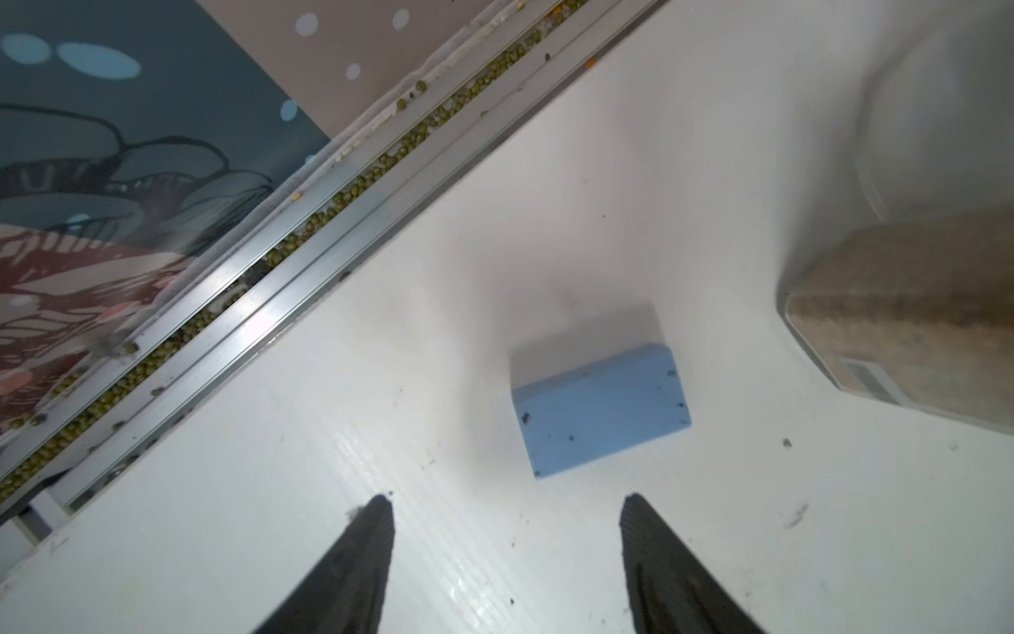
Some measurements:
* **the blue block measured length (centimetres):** 6.0
